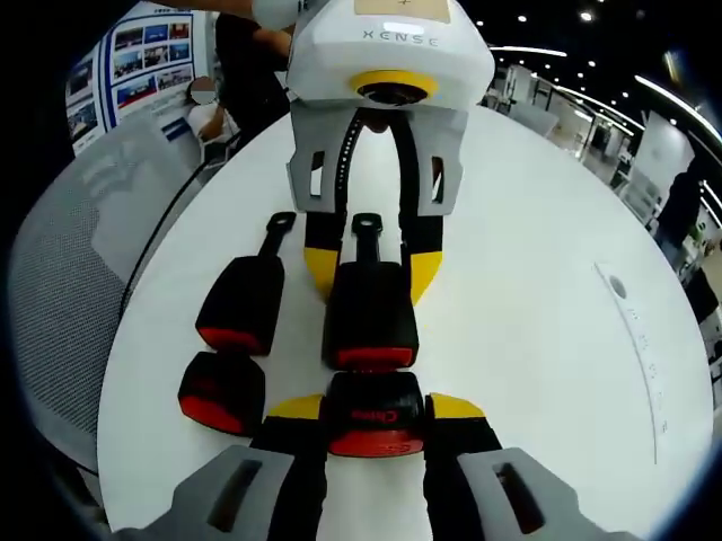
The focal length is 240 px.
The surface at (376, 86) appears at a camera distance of 0.060 meters.
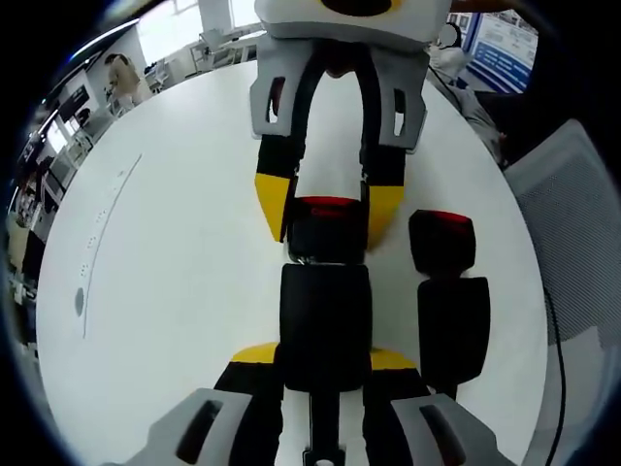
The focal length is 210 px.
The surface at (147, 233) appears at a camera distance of 0.158 meters.
